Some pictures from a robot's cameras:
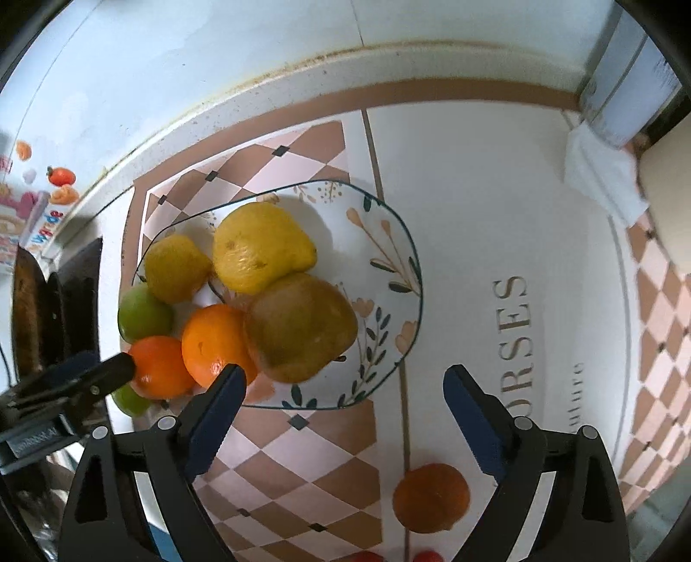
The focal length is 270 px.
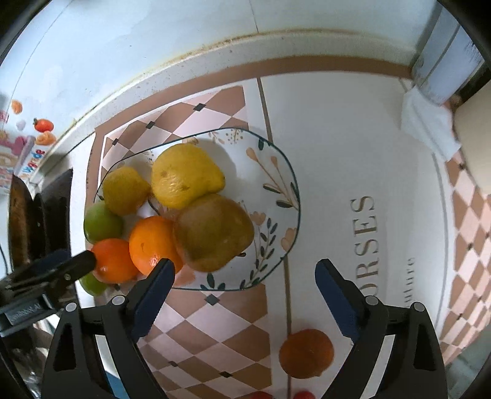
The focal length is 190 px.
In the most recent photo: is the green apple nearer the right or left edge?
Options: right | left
left
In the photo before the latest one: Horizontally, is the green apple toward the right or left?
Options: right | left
left
